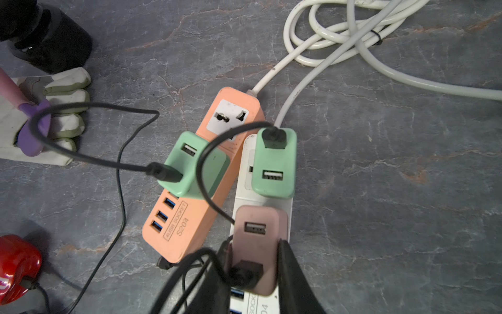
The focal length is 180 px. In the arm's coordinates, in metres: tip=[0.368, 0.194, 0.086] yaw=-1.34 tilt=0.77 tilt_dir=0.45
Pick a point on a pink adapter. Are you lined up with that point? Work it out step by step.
Pink adapter: at (256, 236)
Where the gripper would land, going straight down: (253, 253)
Gap right in the picture ≈ 0.003 m
Gap up in the picture ≈ 0.010 m
Picture right, in the arm's axes = (cos(yaw), sin(yaw)) = (cos(-1.34), sin(-1.34)) = (0.229, -0.973)
Picture up, in the arm's axes = (-sin(yaw), cos(yaw)) = (0.973, 0.229)
Move = gap right · picture right + gap up · picture up = 0.003 · (0.229, -0.973) + 0.010 · (0.973, 0.229) = (0.010, -0.001) m
New position = tip + move = (0.368, 0.194) + (0.010, -0.001) = (0.378, 0.193) m
Length of the move = √(0.010² + (-0.001)²) = 0.010 m
Lined up (within 0.02 m)? 0.010 < 0.02, so yes
